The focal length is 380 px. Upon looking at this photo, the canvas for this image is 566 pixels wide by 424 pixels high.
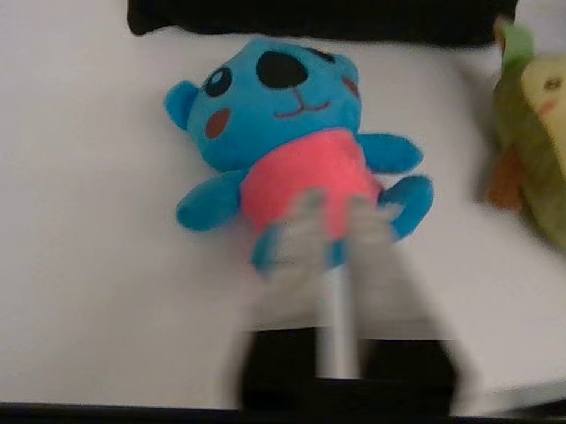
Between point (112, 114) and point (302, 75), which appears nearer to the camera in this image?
point (302, 75)

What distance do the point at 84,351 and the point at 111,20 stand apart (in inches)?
13.96

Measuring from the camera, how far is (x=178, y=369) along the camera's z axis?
0.224 meters

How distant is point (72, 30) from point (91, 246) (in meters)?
0.264

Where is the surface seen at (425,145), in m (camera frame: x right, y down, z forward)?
(0.139, -0.065, 0.370)

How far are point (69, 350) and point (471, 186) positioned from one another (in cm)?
33.7

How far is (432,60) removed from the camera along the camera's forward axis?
1.483 ft

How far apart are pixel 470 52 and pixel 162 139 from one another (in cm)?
38.8

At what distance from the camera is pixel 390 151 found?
0.845 ft

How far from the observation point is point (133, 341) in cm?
23.0

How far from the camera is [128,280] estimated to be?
253 millimetres

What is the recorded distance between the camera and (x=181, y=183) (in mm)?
305

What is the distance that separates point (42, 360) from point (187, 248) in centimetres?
10.5

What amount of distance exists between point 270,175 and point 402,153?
0.092 meters

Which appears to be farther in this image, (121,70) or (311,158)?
(121,70)

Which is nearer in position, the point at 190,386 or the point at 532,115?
the point at 190,386

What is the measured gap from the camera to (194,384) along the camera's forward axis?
0.725 feet

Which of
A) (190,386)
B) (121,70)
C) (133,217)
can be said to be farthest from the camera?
(121,70)

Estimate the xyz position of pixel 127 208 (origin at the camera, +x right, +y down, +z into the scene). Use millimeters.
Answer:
(-114, -3, 286)

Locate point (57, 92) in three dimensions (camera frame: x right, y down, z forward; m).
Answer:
(-0.199, -0.105, 0.345)

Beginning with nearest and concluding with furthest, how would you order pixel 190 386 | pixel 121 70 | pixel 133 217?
pixel 190 386, pixel 133 217, pixel 121 70

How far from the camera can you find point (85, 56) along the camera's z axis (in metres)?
0.380

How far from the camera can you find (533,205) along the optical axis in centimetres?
30.7
